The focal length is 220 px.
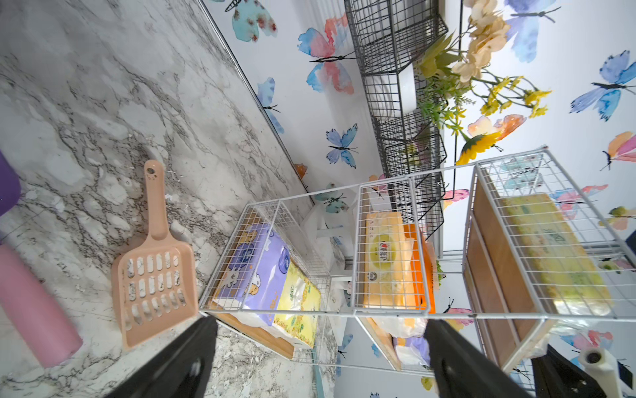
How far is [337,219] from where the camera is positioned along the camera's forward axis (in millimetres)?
862

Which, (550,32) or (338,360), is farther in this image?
(338,360)

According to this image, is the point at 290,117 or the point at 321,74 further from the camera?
the point at 290,117

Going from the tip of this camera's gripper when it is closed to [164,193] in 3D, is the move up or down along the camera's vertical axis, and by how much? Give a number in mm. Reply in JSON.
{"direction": "up", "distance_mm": 62}

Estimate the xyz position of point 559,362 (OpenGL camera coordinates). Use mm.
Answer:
(313, -195, -291)

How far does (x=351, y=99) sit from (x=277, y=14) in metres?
0.215

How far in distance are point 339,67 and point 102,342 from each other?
1.781 ft

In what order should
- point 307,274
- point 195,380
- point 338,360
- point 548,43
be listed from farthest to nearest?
point 338,360, point 307,274, point 548,43, point 195,380

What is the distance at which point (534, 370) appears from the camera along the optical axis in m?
0.310

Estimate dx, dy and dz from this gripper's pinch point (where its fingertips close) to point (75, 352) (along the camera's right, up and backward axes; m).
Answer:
(-0.215, -0.071, -0.099)

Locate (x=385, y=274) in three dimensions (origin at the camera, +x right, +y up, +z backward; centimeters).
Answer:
(7.6, -7.8, -26.3)

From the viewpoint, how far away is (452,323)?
794 millimetres

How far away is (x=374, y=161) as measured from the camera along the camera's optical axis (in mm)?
649

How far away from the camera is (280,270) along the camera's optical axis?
40.6 cm

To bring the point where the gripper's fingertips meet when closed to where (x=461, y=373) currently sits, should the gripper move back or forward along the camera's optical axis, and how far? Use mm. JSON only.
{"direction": "back", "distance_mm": 25}

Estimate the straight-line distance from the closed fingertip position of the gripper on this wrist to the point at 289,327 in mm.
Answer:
386

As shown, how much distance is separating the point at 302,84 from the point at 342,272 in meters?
0.541

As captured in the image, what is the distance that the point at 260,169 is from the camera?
50.3cm

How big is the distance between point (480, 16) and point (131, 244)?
505 mm

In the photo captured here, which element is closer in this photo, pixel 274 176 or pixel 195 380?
pixel 195 380

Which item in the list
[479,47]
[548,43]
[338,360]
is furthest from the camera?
[338,360]

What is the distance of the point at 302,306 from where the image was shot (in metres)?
0.480

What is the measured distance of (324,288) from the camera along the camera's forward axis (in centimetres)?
72.2

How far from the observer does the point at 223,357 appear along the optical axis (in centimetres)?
35.9

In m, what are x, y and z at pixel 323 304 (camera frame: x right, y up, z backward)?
(0.010, -0.306, -0.718)

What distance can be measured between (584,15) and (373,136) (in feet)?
1.261

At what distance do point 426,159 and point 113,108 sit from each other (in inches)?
23.38
